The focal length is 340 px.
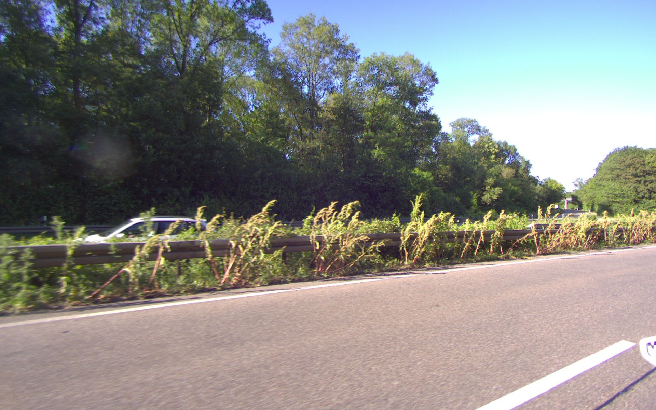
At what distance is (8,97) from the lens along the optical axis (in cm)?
1993

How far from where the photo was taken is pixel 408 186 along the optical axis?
4134cm

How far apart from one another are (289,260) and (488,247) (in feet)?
19.5

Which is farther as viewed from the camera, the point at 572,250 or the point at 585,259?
the point at 572,250

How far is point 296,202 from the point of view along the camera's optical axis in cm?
3119

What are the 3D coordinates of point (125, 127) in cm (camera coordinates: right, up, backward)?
(-1343, 500, -2202)

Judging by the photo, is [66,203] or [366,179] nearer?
[66,203]

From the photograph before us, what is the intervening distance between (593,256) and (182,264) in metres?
10.2

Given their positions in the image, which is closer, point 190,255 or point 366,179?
point 190,255

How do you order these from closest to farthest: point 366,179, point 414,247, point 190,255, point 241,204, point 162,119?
1. point 190,255
2. point 414,247
3. point 162,119
4. point 241,204
5. point 366,179

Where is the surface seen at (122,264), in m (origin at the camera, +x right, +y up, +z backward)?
(-3.37, -0.89, -5.44)

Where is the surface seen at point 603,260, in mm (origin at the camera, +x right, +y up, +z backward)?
(6921, -1286, -8523)

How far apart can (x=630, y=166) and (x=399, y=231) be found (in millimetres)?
100582

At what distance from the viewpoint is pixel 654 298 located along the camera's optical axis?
17.2ft

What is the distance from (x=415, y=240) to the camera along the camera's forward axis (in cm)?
782

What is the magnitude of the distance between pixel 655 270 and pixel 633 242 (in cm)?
618

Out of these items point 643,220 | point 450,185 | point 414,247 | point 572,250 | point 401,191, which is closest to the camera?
point 414,247

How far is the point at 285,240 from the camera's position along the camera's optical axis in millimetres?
6640

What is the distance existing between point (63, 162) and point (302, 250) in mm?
23000

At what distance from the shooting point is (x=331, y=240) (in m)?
7.22

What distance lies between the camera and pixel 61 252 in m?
4.88

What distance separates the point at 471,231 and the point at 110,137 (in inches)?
923

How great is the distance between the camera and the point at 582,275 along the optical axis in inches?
262
